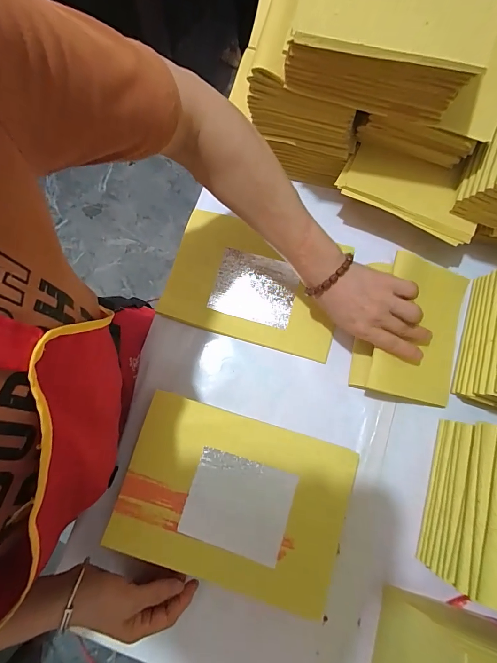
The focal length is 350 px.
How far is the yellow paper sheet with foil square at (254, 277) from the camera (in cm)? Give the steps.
Endpoints: (168, 275), (333, 330)
True size ≈ 22.7 cm
Size in the image = √((333 − 168)² + (330 − 275)²) = 174 px
Distance from the camera = focal length × true size / size in the image = 350 × 22.7 / 174 = 45.7 cm
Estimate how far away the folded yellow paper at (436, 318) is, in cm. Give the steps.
Endpoints: (427, 260), (394, 397)
True size ≈ 16.5 cm
Size in the image = √((427 − 394)² + (397 − 260)²) = 141 px
Distance from the camera = focal length × true size / size in the image = 350 × 16.5 / 141 = 41.0 cm
